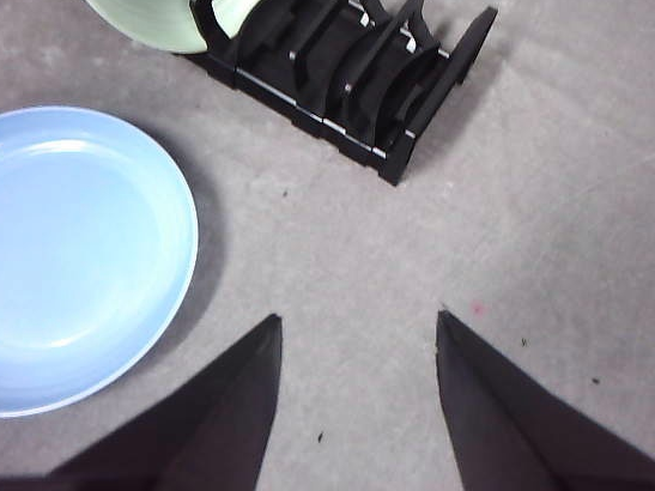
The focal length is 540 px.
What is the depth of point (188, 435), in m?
0.075
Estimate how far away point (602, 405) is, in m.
0.357
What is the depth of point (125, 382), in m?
0.339
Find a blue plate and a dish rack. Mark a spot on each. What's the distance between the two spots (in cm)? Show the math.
Blue plate: pixel (80, 228), depth ≈ 36.6 cm
Dish rack: pixel (361, 74), depth ≈ 35.5 cm
Difference across the image ≈ 21.4 cm
Depth difference = 36.6 − 35.5 = 1.1 cm
Straight-line distance = √(difference across the image² + depth difference²) = √(21.4² + 1.1²) = 21.4 cm
